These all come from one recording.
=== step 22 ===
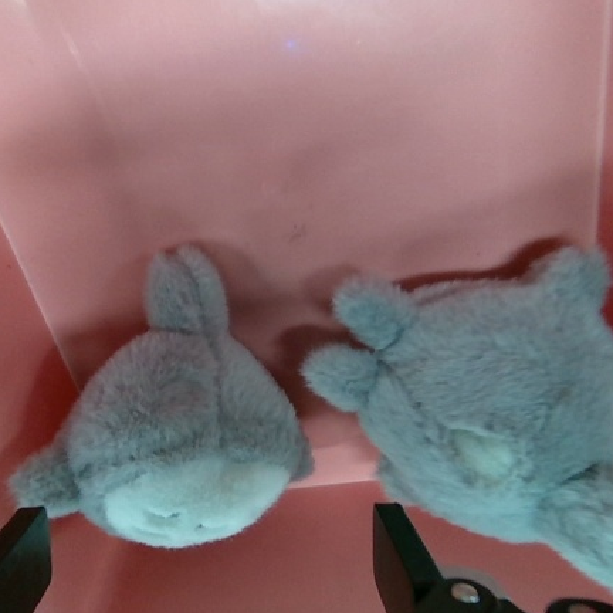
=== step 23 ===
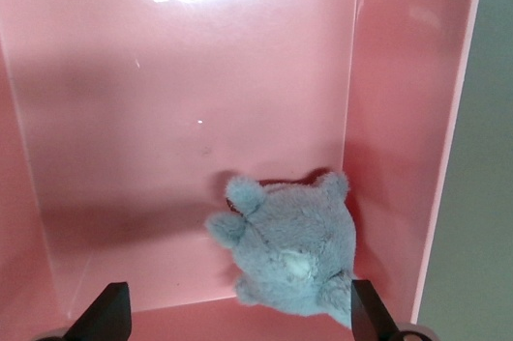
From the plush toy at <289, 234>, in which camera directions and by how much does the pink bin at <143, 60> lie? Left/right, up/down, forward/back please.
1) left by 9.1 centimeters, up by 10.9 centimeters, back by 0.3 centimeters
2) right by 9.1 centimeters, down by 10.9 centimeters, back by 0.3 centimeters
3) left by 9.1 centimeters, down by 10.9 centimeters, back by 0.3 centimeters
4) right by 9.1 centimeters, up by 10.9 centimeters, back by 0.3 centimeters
1) left by 9.1 centimeters, up by 10.9 centimeters, back by 0.3 centimeters

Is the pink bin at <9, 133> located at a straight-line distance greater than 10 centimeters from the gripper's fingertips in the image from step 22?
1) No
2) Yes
2) Yes

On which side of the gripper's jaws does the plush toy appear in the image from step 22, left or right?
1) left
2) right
2) right

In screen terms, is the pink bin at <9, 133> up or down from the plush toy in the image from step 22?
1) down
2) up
2) up

